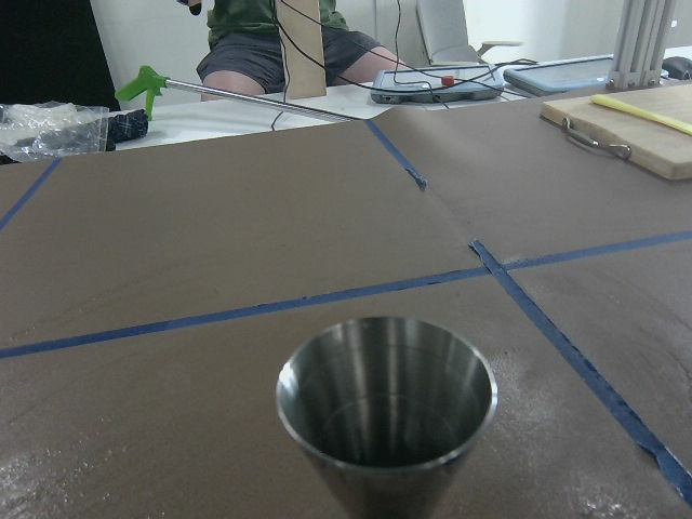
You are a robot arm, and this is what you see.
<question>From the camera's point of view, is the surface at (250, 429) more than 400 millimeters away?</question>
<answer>no</answer>
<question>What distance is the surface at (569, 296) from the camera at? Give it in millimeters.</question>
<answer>321</answer>
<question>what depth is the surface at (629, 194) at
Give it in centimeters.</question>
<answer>43.9</answer>
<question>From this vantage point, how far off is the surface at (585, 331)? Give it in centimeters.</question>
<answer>29.2</answer>
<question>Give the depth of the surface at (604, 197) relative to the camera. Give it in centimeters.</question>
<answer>43.7</answer>
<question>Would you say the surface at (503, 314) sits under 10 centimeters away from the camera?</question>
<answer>no</answer>
